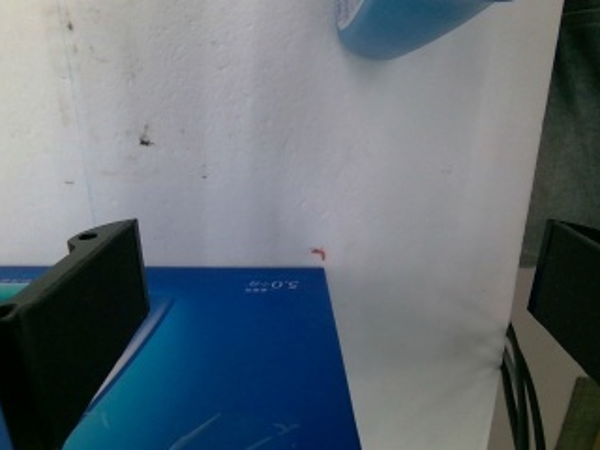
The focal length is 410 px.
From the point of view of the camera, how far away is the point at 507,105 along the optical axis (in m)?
0.26

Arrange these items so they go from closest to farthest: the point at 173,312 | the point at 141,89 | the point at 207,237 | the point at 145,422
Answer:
the point at 145,422 < the point at 173,312 < the point at 141,89 < the point at 207,237

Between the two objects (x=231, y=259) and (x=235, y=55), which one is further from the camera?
(x=231, y=259)

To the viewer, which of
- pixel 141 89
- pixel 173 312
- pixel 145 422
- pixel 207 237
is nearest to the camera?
pixel 145 422

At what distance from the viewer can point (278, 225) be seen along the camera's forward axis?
0.28m

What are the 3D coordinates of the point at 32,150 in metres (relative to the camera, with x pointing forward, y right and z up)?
(0.257, -0.170, 0.047)

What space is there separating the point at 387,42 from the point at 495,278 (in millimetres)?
192

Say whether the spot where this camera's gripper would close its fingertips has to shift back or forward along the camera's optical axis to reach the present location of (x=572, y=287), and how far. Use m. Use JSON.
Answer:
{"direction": "back", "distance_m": 0.027}

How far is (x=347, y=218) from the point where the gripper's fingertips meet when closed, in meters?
0.17

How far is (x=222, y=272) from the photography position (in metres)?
0.28

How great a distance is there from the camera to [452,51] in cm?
24.8

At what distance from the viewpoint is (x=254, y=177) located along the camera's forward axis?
26.7 cm

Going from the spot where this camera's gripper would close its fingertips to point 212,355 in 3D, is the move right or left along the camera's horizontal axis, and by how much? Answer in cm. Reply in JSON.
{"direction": "left", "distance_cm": 5.1}

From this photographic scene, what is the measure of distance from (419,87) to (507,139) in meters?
0.07

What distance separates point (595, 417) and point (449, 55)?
161.7 centimetres

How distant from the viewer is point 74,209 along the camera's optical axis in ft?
0.88

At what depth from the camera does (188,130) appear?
257 mm

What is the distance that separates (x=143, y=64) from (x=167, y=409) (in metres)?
0.19

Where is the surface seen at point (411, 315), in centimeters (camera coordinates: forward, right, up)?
(30.1, 8.3, -6.7)

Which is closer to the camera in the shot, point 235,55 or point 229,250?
point 235,55

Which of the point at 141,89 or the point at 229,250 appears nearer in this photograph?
the point at 141,89

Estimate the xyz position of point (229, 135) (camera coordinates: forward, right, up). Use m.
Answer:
(0.258, -0.045, 0.056)

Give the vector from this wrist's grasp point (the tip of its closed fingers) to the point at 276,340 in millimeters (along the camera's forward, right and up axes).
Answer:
(89, -22, -50)

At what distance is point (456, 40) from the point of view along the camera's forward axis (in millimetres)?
246

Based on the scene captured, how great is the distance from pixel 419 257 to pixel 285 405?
16.3cm

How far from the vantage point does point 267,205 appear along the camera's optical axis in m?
0.27

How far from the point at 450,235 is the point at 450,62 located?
11.3 centimetres
